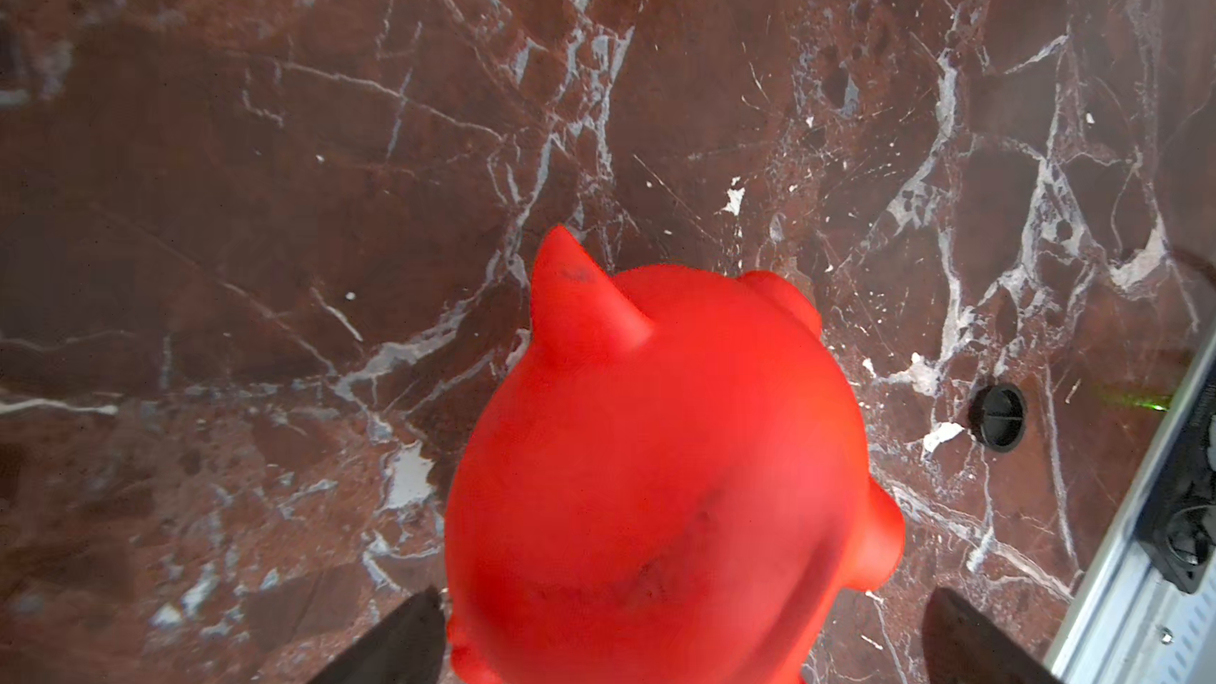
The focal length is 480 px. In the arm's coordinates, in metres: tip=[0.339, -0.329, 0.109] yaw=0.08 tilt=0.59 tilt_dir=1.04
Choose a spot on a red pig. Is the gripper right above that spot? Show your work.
Red pig: pixel (667, 473)
Spot straight below the gripper: (680, 615)
Gap right in the picture ≈ -0.003 m
Gap up in the picture ≈ 0.026 m
Picture right, in the arm's axes = (cos(yaw), sin(yaw)) = (cos(0.08), sin(0.08)) = (0.997, 0.080)
Picture up, in the arm's axes = (-sin(yaw), cos(yaw)) = (-0.080, 0.997)
Move = gap right × picture right + gap up × picture up = -0.003 × (0.997, 0.080) + 0.026 × (-0.080, 0.997) = (-0.005, 0.026) m
Goal = tip + move = (0.339, -0.329) + (-0.005, 0.026) = (0.334, -0.303) m
Length of the move = √((-0.005)² + 0.026²) = 0.026 m
Lined up (within 0.02 m)? 0.026 ≥ 0.02, so no
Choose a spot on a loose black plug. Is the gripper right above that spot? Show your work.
Loose black plug: pixel (999, 415)
Spot straight below the gripper: (680, 615)
Gap right in the picture ≈ 0.218 m
Gap up in the picture ≈ 0.016 m
Picture right, in the arm's axes = (cos(yaw), sin(yaw)) = (cos(0.08), sin(0.08)) = (0.997, 0.080)
Picture up, in the arm's axes = (-sin(yaw), cos(yaw)) = (-0.080, 0.997)
Move = gap right × picture right + gap up × picture up = 0.218 × (0.997, 0.080) + 0.016 × (-0.080, 0.997) = (0.216, 0.033) m
Goal = tip + move = (0.339, -0.329) + (0.216, 0.033) = (0.555, -0.296) m
Length of the move = √(0.216² + 0.033²) = 0.219 m
Lined up (within 0.02 m)? 0.219 ≥ 0.02, so no
